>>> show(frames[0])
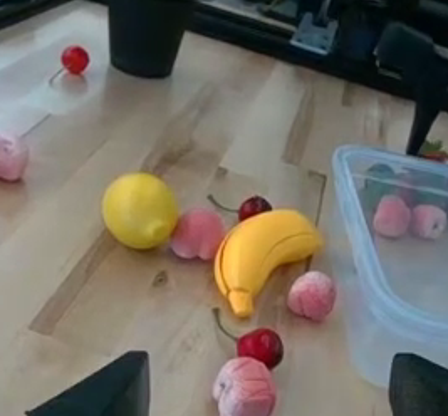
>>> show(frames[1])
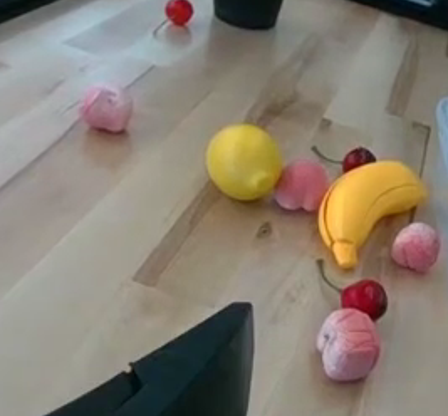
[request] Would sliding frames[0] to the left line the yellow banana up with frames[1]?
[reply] no
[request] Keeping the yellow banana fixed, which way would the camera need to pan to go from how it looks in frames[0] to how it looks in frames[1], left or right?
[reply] left
